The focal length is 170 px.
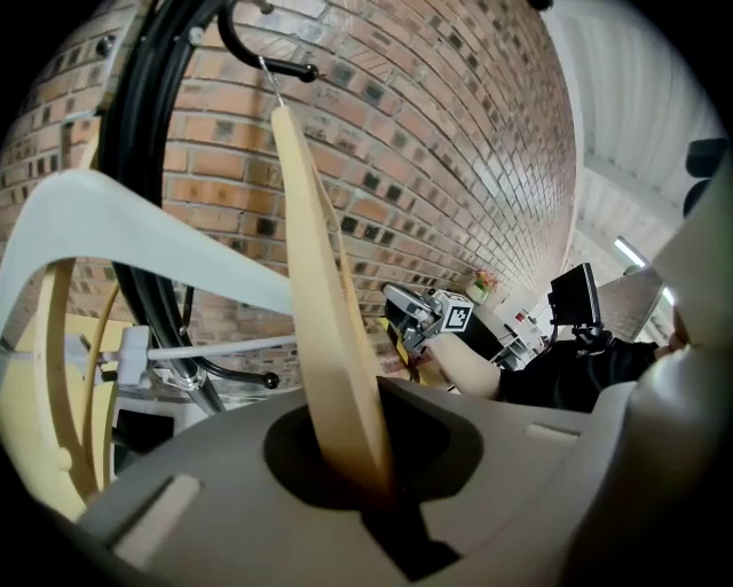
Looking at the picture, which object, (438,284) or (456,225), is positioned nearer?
(456,225)

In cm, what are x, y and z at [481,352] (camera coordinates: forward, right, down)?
(69.1, 53.7, 27.0)

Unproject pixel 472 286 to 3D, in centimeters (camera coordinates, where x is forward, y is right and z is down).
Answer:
(95.3, 65.0, -5.1)

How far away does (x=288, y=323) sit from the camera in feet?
1.956

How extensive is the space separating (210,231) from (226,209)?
0.067m

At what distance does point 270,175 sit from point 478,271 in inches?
42.90

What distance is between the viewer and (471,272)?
898mm

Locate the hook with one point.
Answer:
[265, 68]

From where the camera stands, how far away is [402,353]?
2.232 ft

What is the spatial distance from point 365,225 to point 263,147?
0.308m

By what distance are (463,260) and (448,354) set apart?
614 mm

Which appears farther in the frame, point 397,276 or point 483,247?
point 483,247

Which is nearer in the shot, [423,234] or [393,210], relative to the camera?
[393,210]

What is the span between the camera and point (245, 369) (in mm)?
666

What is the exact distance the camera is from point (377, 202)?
1.402ft

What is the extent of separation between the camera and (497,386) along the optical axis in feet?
0.997

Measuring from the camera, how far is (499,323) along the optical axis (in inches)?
32.37

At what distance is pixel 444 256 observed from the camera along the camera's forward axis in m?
0.700
